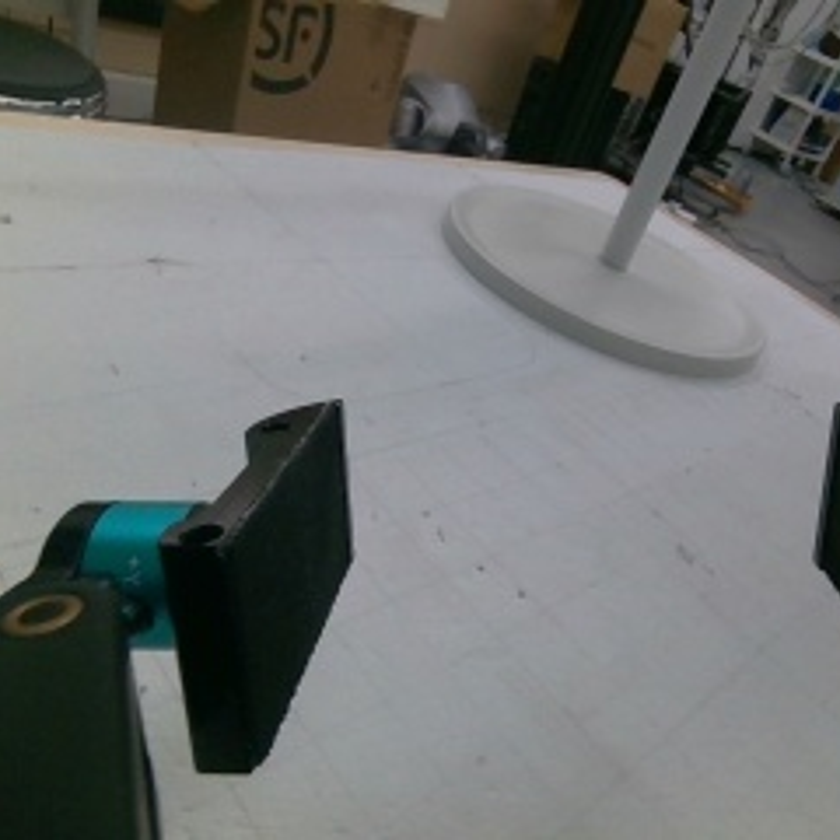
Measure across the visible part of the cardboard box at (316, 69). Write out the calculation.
Physical size ≈ 55.7 cm
Opposite edges: (164, 53), (400, 78)
Size in the image = sqrt((400 - 164)^2 + (78 - 53)^2) = 237 px
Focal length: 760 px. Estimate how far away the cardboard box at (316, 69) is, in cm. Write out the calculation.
Distance = focal length * physical size / size in the image = 760 * 55.7 / 237 = 178.6 cm
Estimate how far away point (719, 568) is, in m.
0.271
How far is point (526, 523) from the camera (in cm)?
25.3
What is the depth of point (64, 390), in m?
0.223
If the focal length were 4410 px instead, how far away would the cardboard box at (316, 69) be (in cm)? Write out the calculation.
Distance = focal length * physical size / size in the image = 4410 * 55.7 / 237 = 1036.4 cm
